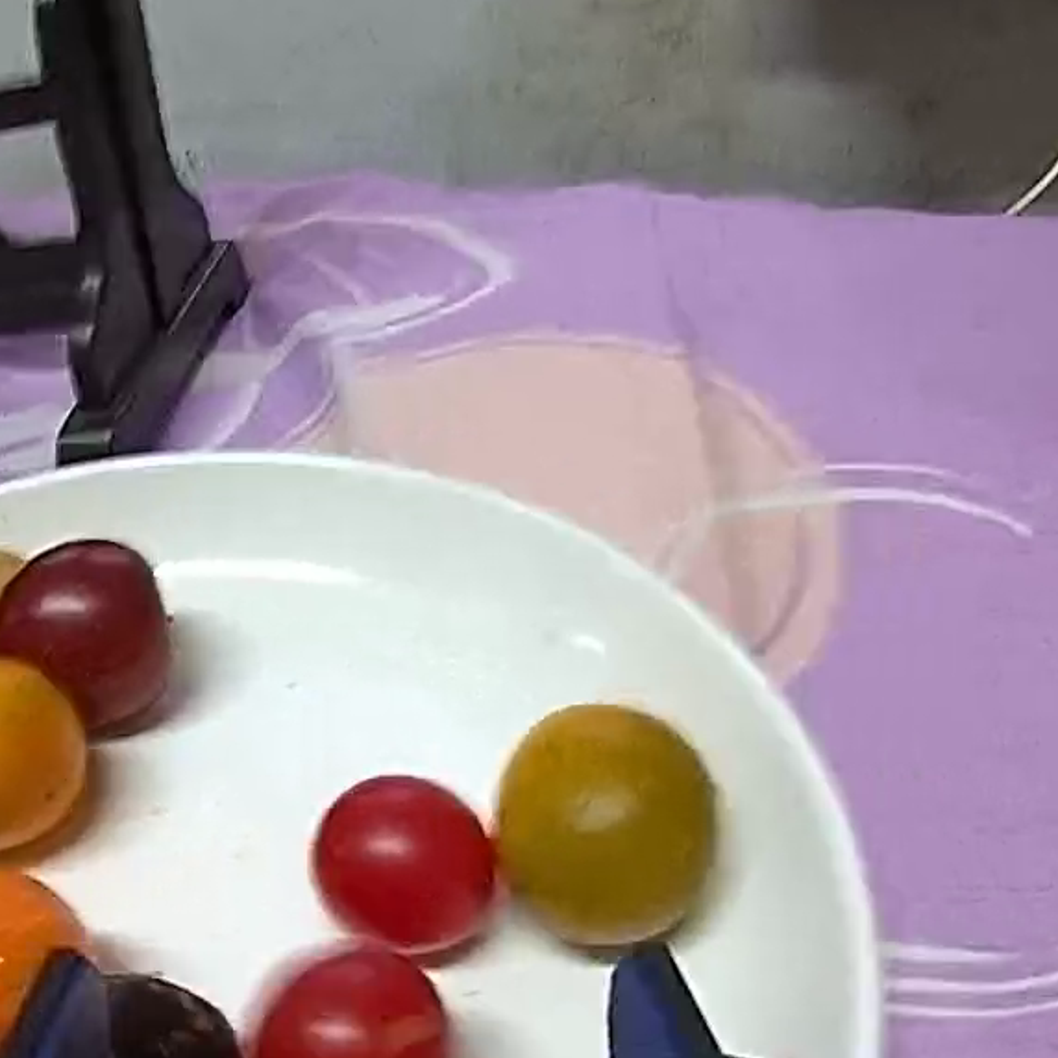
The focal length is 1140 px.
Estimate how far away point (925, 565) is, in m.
0.240
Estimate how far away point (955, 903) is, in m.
0.180
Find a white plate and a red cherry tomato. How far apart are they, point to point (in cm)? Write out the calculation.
White plate: at (365, 616), depth ≈ 24.5 cm
Red cherry tomato: at (356, 1033), depth ≈ 15.0 cm
Difference in the image plane ≈ 6.2 cm
Depth difference = 24.5 - 15.0 = 9.5 cm
Straight-line distance = √(difference in the image plane² + depth difference²) = √(6.2² + 9.5²) = 11.3 cm
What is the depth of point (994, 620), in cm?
22.5
